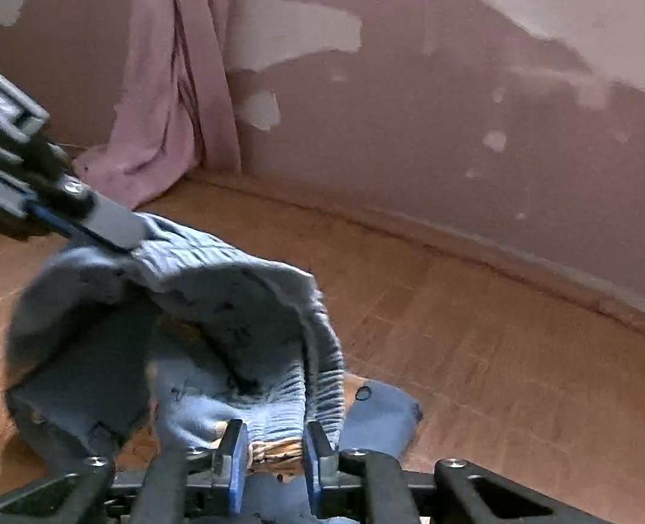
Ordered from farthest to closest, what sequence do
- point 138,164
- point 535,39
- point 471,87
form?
point 138,164 → point 471,87 → point 535,39

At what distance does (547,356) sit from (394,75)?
386 millimetres

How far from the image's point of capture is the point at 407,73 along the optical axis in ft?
1.753

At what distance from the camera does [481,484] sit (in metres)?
0.083

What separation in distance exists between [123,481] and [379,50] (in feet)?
1.884

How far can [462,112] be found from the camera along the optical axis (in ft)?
1.706

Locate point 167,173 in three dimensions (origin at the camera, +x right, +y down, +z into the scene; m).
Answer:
(-0.211, -0.128, 0.591)

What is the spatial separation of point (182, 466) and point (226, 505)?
0.015m

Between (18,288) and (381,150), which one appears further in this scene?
(381,150)

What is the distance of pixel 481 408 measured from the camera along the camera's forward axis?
0.296 meters

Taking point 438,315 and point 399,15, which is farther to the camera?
point 399,15

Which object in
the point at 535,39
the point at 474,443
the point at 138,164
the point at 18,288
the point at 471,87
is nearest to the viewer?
the point at 474,443

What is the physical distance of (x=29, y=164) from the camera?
5.55 inches

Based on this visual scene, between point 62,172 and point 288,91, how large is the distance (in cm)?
51.5

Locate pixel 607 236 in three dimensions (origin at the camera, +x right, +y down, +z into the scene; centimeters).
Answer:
(35.3, -4.5, 47.4)

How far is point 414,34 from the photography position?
20.05 inches

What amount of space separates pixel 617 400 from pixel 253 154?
0.593 m

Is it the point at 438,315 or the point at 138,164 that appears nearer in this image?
the point at 438,315

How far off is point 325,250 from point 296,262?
0.043m

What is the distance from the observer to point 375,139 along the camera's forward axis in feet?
1.932

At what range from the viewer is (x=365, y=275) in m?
0.443

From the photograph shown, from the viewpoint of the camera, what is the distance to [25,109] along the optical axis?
136 millimetres

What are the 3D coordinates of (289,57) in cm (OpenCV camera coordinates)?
(-4.1, -29.7, 59.9)
